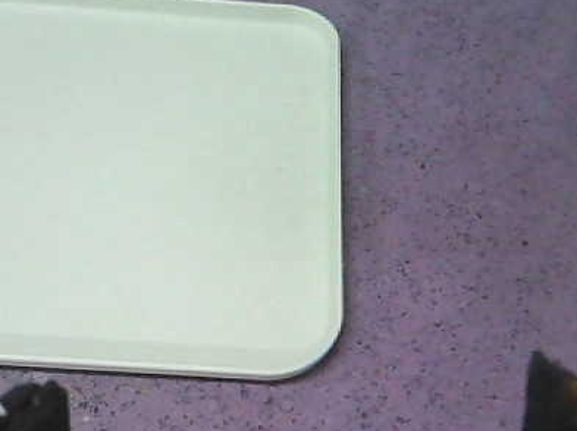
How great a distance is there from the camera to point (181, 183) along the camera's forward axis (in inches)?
14.89

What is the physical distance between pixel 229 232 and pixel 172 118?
86mm

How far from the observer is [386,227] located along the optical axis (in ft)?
1.23

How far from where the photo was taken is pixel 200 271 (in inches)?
13.65

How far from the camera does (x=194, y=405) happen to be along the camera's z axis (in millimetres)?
308

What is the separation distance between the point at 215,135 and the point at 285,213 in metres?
0.07

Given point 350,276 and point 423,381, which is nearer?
point 423,381

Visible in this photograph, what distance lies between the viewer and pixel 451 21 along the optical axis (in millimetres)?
486

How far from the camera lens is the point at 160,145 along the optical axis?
1.289 ft

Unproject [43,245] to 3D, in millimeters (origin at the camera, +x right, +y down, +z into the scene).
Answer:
(-118, 15, 348)

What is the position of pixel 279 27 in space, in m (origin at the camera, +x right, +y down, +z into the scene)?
(-0.006, -0.120, 0.466)

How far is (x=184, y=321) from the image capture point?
33.0cm

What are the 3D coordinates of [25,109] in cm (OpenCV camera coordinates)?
(-14.6, -5.9, 40.2)

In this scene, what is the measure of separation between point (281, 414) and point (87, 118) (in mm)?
199

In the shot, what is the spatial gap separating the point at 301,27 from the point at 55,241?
0.21m

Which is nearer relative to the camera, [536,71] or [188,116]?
[188,116]

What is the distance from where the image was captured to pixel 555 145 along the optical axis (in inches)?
16.52

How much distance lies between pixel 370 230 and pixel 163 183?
110 millimetres

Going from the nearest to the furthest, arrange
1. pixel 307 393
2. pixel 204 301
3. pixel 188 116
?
pixel 307 393 → pixel 204 301 → pixel 188 116

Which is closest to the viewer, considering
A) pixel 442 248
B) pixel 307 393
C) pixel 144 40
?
pixel 307 393

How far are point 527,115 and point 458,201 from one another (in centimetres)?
8.6

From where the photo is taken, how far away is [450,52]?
1.530 feet
